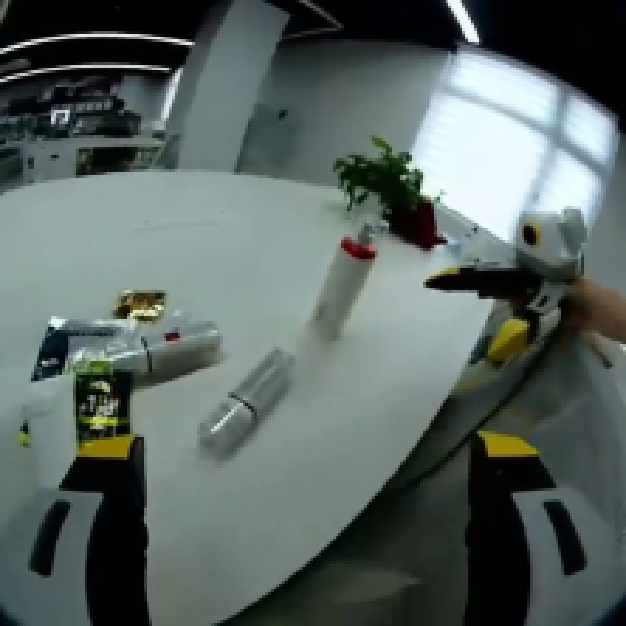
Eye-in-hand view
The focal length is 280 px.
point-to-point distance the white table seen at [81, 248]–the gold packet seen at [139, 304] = 21.4cm
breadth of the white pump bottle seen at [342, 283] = 4.5cm
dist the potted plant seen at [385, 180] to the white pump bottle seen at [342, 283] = 77.6cm
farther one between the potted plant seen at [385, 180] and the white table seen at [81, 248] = the potted plant
